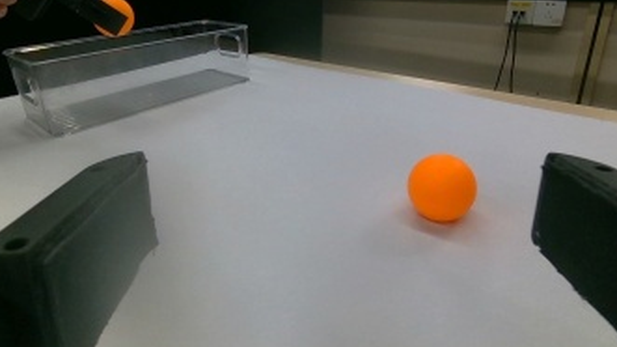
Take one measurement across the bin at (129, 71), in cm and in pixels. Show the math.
Real size ≈ 25.3 cm
Edges: (20, 94), (246, 59)
Size in the image = √((246 - 20)² + (94 - 59)²) = 229 px
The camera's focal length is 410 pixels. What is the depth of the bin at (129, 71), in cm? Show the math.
Depth = focal length · real size / size in the image = 410 · 25.3 / 229 = 45.3 cm
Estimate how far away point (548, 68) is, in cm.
138.5
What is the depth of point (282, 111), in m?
0.43
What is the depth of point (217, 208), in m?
0.27
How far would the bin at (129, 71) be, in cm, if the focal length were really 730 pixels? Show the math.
Depth = focal length · real size / size in the image = 730 · 25.3 / 229 = 80.7 cm
